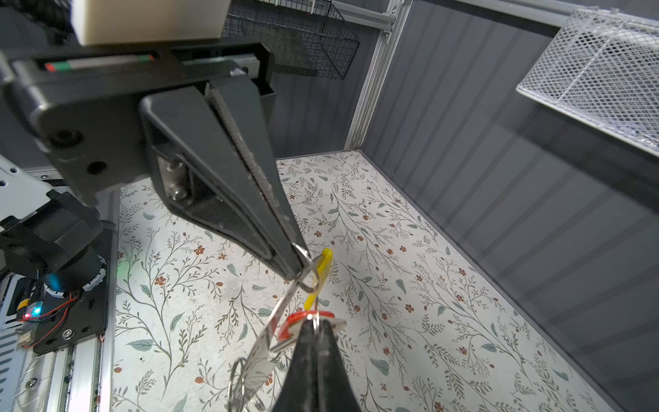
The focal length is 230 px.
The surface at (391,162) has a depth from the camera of 80.7cm.
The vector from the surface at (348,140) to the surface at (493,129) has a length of 48.2cm.
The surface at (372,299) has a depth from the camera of 45.6cm.
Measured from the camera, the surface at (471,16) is 52.6cm away.
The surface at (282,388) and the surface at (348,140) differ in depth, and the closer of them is the surface at (282,388).
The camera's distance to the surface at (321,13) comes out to 55.6cm.
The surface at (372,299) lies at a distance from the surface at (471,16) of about 62.9cm.
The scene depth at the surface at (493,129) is 52.8cm.
